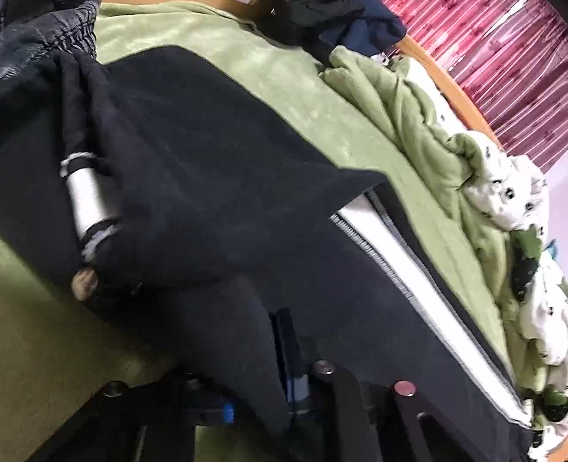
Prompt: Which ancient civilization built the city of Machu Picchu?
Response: Machu Picchu was built by the Inca civilization.

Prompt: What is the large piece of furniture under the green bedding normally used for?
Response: Sleeping on

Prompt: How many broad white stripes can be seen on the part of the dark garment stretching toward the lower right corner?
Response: There is one broad white stripe.

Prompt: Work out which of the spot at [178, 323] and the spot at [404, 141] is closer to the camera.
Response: the spot at [178, 323]

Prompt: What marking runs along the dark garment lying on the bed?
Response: A white stripe

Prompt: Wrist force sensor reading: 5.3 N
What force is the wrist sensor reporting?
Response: 5.3 N

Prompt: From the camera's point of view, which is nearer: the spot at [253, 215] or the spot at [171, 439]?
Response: the spot at [171, 439]

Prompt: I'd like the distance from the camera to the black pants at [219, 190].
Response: roughly 14.4 centimeters

